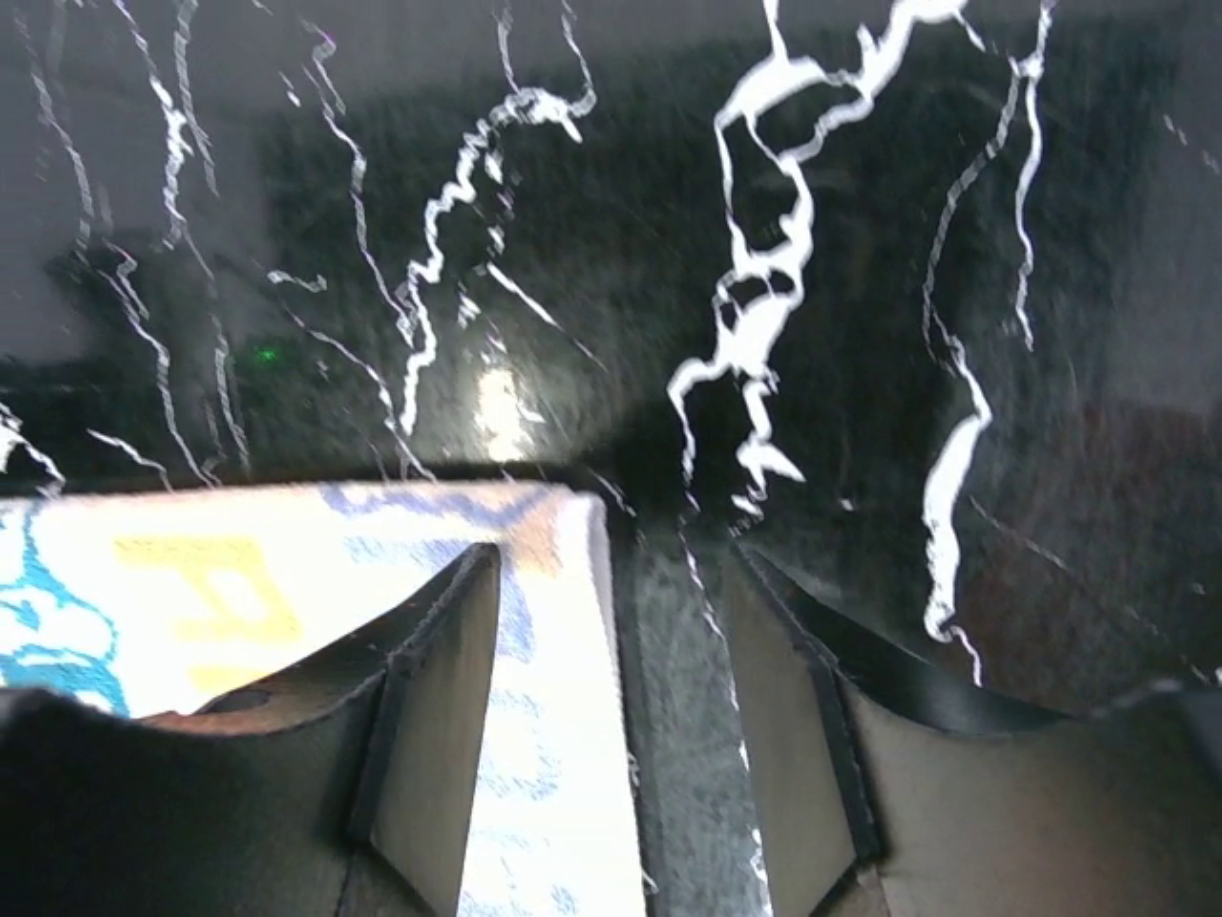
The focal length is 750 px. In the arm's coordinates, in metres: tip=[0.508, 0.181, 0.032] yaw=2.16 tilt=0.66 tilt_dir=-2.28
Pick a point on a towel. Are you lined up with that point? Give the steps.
Towel: at (149, 602)
Spot straight below the gripper: (628, 533)
Offset right in the image ~ -0.118 m
Offset up in the image ~ -0.021 m
Image right, in the arm's axes = (cos(yaw), sin(yaw)) = (cos(2.16), sin(2.16)) = (-0.556, 0.831)
Image up, in the arm's axes = (-sin(yaw), cos(yaw)) = (-0.831, -0.556)
Move = offset right * image right + offset up * image up = -0.118 * (-0.556, 0.831) + (-0.021) * (-0.831, -0.556) = (0.083, -0.086) m
New position = tip + move = (0.508, 0.181) + (0.083, -0.086) = (0.591, 0.095) m
Distance to move = sqrt(0.083**2 + (-0.086)**2) = 0.120 m
Lined up (within 0.02 m)? 0.120 >= 0.02, so no
